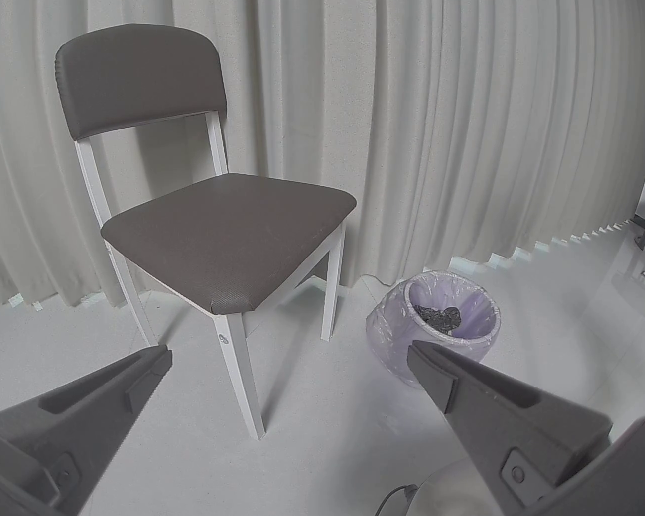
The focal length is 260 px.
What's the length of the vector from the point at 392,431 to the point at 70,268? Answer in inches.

43.3 in

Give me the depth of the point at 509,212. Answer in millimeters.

996 mm

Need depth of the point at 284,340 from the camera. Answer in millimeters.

746 mm

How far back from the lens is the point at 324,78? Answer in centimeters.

59.7 cm

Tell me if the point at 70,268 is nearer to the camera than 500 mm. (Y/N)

N

